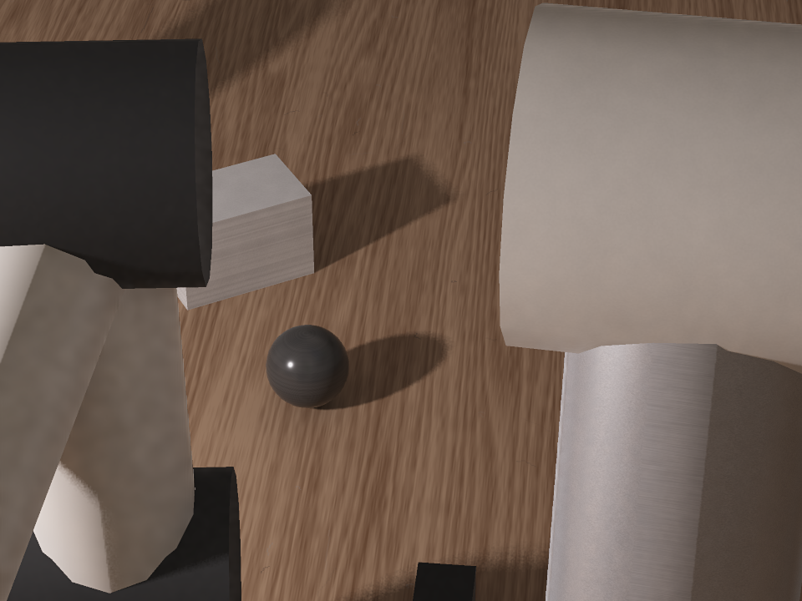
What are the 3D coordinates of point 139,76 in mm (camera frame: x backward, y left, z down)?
(-646, 78, -67)

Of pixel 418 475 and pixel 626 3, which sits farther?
pixel 626 3

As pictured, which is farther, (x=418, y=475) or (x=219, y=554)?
(x=418, y=475)

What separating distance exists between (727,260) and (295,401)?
0.455 metres

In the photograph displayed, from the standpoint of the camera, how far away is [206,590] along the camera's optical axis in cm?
76.1

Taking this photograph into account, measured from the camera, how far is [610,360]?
63.0 cm

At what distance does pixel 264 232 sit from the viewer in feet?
3.604

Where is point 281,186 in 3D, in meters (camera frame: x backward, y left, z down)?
(-1.107, 0.061, -0.058)

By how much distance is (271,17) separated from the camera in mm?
1354

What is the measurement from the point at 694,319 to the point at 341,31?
29.96 inches

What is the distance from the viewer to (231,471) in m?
0.795

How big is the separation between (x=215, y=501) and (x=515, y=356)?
32.4 cm

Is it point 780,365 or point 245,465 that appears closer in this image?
point 780,365

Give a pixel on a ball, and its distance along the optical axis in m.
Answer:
(307, 366), 1.012 m

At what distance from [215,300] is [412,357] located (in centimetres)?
11.1

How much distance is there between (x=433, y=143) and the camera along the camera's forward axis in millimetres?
1232

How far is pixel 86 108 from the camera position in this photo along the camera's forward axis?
640 mm

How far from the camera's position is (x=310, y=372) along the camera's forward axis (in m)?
1.012
